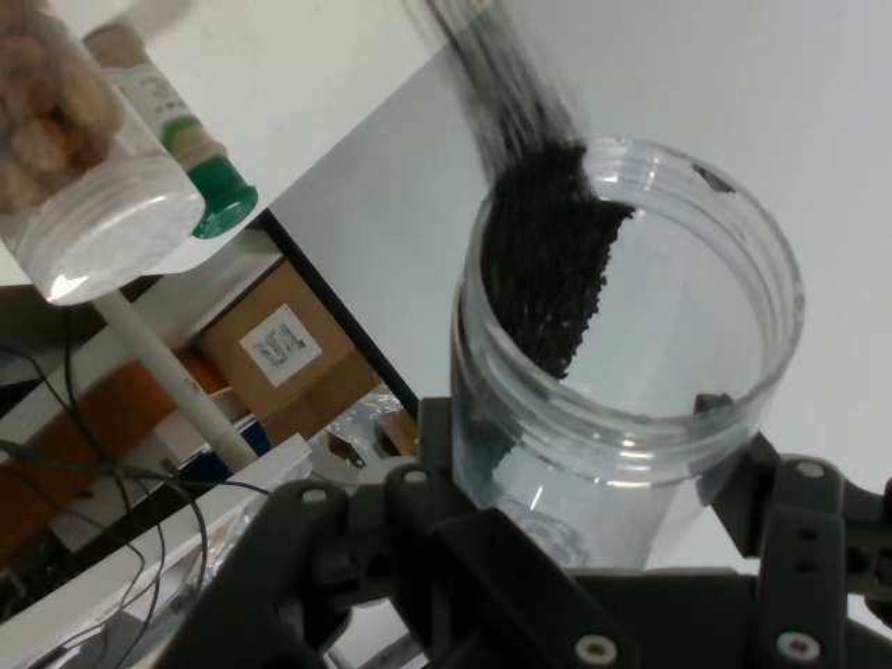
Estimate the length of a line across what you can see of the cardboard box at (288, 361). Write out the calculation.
Actual size ≈ 23.4 cm
Opposite edges: (241, 301), (333, 418)
Apparent size = √((333 − 241)² + (418 − 301)²) = 149 px
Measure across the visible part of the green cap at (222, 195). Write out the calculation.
Actual size ≈ 3.5 cm
Opposite edges: (219, 156), (226, 230)
Apparent size = √((226 − 219)² + (230 − 156)²) = 74 px
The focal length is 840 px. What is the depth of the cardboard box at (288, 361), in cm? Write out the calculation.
Distance = focal length × actual size / apparent size = 840 × 23.4 / 149 = 131.9 cm
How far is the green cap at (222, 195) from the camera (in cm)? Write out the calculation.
Distance = focal length × actual size / apparent size = 840 × 3.5 / 74 = 39.7 cm
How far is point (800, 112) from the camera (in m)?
0.802
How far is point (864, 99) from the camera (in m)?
0.770
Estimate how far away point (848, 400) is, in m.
0.841
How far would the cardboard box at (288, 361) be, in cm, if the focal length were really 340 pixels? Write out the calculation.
Distance = focal length × actual size / apparent size = 340 × 23.4 / 149 = 53.4 cm
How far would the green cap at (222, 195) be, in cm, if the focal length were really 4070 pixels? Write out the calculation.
Distance = focal length × actual size / apparent size = 4070 × 3.5 / 74 = 192.5 cm
